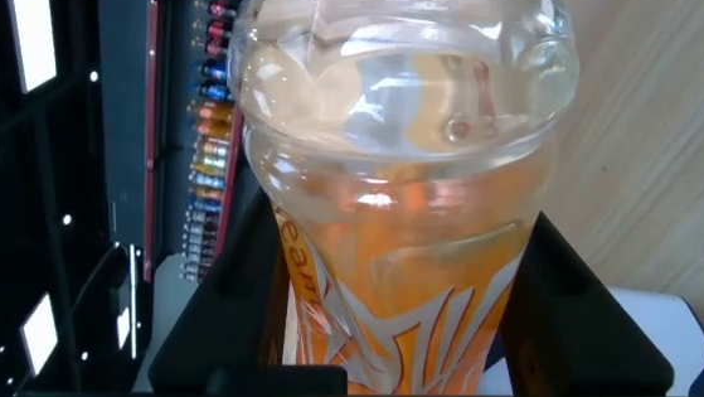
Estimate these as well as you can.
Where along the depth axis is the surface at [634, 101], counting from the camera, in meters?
Depth: 0.226 m.
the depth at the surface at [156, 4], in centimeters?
I'd say 161.9 cm.
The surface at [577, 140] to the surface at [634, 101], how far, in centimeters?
They're about 4.4 cm apart.
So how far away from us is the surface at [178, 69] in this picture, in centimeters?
Around 177.3 cm.
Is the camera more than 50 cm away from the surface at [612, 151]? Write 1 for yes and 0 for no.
0
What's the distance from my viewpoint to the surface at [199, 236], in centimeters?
Depth: 224.2 cm.
